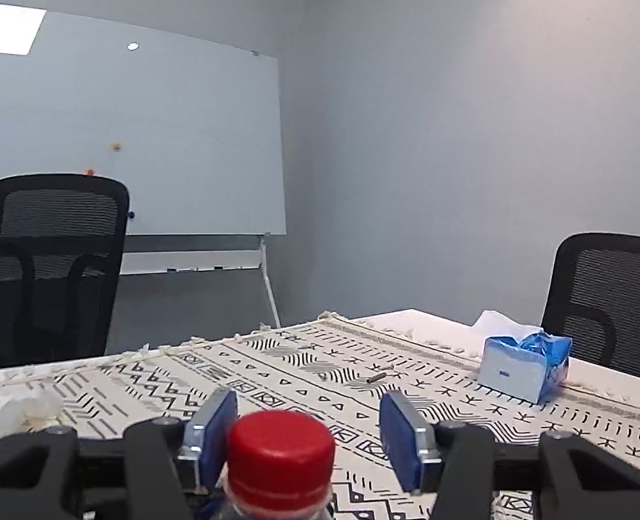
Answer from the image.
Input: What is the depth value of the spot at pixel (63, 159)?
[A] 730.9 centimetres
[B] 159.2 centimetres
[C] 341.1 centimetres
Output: B
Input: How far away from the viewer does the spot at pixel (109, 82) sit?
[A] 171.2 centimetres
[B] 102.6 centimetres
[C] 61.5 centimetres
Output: A
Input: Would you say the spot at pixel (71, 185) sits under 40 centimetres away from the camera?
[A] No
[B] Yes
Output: A
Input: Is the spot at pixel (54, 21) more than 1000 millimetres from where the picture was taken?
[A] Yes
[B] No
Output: A
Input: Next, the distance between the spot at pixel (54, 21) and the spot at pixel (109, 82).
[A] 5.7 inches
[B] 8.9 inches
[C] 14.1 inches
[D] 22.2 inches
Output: C
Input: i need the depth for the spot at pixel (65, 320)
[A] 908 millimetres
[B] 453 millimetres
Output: A
